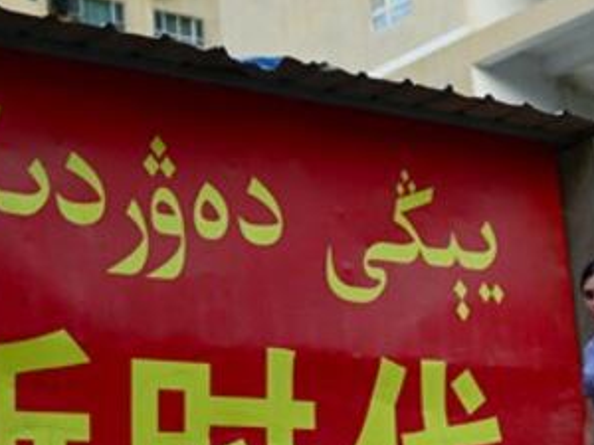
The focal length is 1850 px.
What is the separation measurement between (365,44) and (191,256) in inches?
1005

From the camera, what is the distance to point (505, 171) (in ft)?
26.9

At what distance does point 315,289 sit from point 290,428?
592 mm

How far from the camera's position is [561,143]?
27.6ft

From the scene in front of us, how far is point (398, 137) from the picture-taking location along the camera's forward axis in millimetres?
7816

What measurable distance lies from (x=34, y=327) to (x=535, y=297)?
260 cm

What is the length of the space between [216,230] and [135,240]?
1.25 ft

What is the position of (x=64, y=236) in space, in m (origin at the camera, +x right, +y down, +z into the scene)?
(-0.81, 0.05, 6.63)

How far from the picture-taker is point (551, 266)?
8.28m

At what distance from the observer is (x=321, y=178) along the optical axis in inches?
294

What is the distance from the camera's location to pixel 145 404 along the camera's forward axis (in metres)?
6.62

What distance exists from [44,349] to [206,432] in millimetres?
706

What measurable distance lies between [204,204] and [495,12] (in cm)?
2383

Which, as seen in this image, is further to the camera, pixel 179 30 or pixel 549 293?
pixel 179 30

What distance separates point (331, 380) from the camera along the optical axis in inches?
284

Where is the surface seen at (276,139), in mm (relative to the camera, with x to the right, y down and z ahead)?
(-80, -328, 7363)

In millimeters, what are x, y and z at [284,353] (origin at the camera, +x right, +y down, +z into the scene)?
(-48, 498, 7089)

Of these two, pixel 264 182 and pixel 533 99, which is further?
pixel 533 99

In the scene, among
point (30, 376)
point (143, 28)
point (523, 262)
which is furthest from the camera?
point (143, 28)

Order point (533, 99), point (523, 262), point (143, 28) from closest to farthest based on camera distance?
point (523, 262) → point (533, 99) → point (143, 28)

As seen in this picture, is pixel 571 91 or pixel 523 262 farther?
pixel 571 91

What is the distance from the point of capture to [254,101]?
7.34 m

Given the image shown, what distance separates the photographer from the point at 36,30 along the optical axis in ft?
21.7
